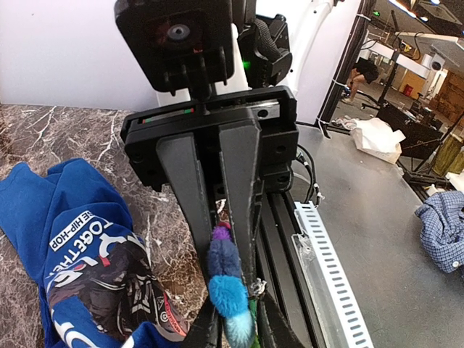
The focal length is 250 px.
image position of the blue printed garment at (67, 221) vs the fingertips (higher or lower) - Higher.
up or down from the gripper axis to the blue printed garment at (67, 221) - Down.
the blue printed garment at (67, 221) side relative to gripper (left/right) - Left.
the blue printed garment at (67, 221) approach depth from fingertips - 11.6 centimetres.
